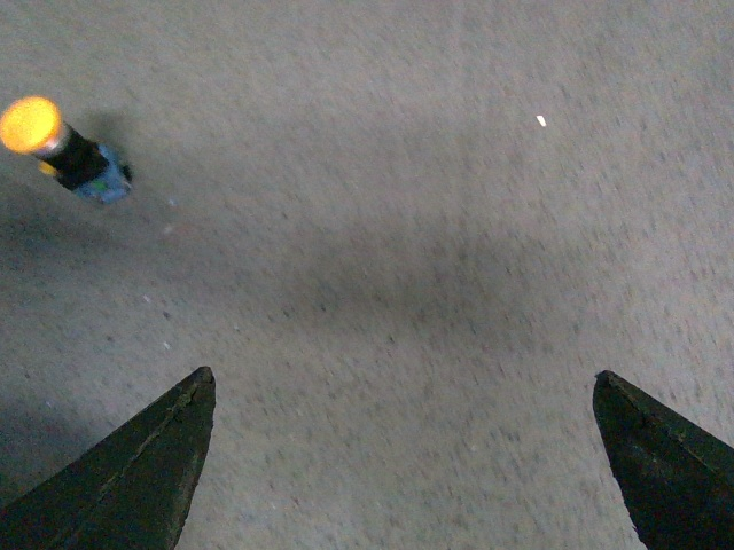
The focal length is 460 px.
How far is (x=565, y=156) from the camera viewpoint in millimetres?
286

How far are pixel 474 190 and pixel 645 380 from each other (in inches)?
5.68

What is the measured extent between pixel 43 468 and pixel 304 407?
16.5 centimetres

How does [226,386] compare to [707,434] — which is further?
[226,386]

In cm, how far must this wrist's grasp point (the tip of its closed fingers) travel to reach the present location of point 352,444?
16.5

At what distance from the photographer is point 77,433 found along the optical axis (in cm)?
27.6

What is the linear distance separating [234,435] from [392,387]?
0.095 metres

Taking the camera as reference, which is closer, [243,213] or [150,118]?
[243,213]

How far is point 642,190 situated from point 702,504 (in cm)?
24.7

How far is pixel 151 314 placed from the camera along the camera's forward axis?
0.294 metres

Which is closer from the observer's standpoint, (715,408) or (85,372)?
(715,408)

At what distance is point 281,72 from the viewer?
1.129ft

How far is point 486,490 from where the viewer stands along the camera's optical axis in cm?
23.4

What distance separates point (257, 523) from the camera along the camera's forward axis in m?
0.244

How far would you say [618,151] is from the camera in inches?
11.10

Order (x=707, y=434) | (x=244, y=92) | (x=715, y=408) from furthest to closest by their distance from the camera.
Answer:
(x=244, y=92) > (x=715, y=408) > (x=707, y=434)

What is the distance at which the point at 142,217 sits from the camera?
1.050 feet

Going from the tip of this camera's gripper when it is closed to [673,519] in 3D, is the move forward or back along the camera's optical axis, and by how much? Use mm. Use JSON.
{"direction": "back", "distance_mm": 23}

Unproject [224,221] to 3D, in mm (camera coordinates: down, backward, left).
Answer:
(-40, -309, 97)

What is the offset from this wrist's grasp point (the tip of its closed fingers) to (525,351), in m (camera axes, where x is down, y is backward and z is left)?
(0.017, -0.153, -0.080)

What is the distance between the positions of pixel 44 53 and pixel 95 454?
0.457 m

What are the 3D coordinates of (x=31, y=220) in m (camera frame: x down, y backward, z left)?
(-0.045, -0.336, 0.250)

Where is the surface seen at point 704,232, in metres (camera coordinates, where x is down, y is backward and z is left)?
(-0.028, -0.259, -0.193)

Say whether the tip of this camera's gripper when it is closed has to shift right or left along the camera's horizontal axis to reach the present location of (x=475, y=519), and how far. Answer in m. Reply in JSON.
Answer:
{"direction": "right", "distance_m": 0.047}

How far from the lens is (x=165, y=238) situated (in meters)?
0.311

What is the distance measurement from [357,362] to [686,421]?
0.641 feet

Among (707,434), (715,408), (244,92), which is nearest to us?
(707,434)
